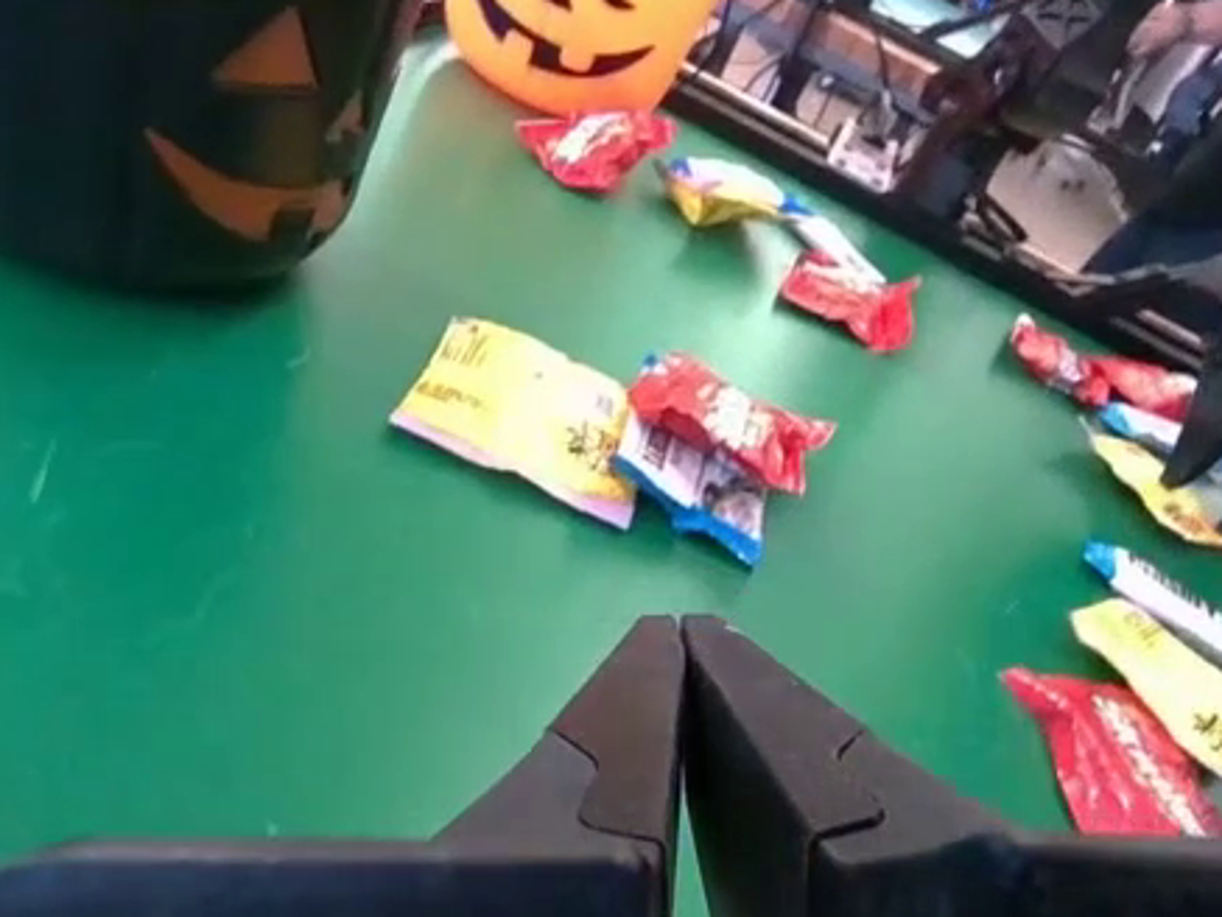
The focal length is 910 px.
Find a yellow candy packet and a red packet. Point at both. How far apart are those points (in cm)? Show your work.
Yellow candy packet: pixel (1173, 504), depth ≈ 48.1 cm
Red packet: pixel (1131, 786), depth ≈ 28.1 cm
Offset in the image plane ≈ 16.5 cm
Depth offset = 48.1 - 28.1 = 20.0 cm
Total distance = √(offset in the image plane² + depth offset²) = √(16.5² + 20.0²) = 25.9 cm
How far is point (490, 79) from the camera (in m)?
0.556
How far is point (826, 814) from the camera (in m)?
0.061
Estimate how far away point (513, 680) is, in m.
0.231
